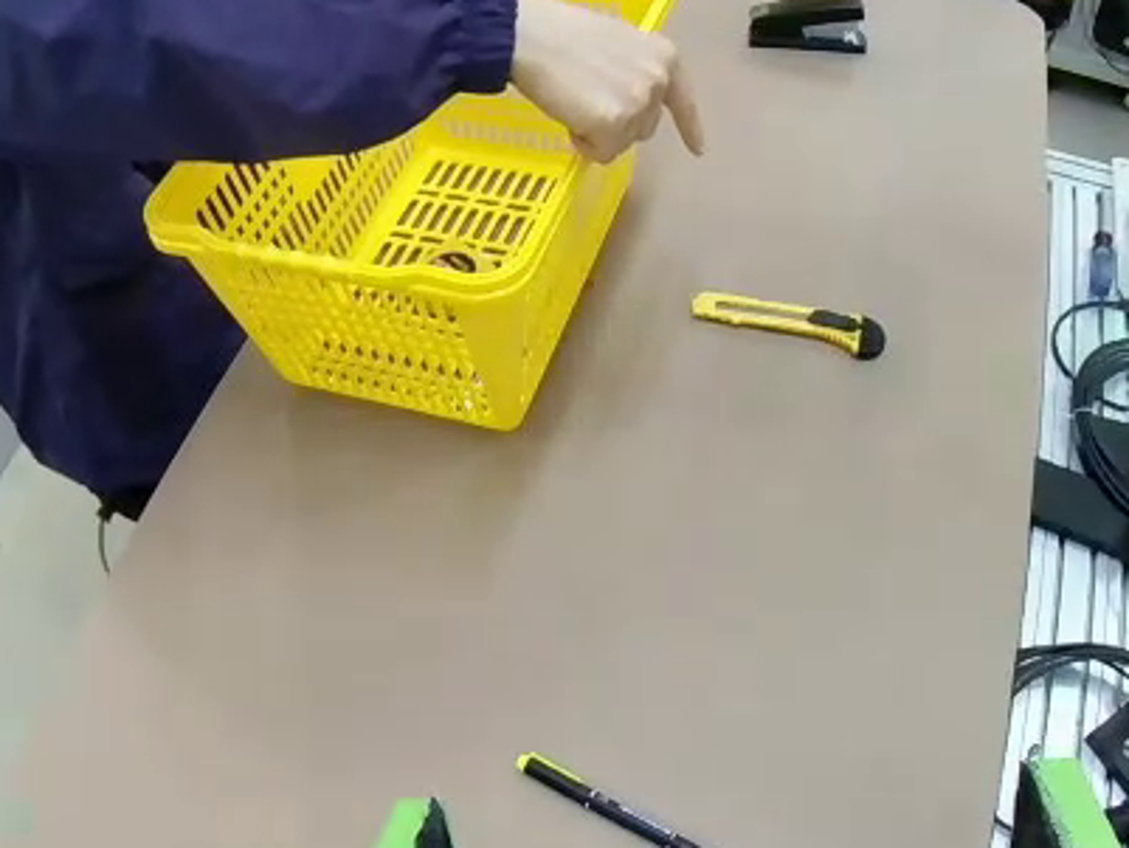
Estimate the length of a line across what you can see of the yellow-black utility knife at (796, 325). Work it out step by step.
Physical size: about 14.4 cm
Edges: (690, 307), (882, 341)
Size in pixels = sqrt((882 - 690)^2 + (341 - 307)^2) = 195 px
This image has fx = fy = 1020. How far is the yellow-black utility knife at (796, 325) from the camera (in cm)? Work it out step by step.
Distance = focal length * physical size / size in pixels = 1020 * 14.4 / 195 = 75.3 cm
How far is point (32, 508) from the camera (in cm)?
170.7
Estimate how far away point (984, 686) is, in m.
0.601
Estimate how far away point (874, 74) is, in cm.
93.4
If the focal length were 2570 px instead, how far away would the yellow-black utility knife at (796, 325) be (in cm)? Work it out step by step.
Distance = focal length * physical size / size in pixels = 2570 * 14.4 / 195 = 189.8 cm
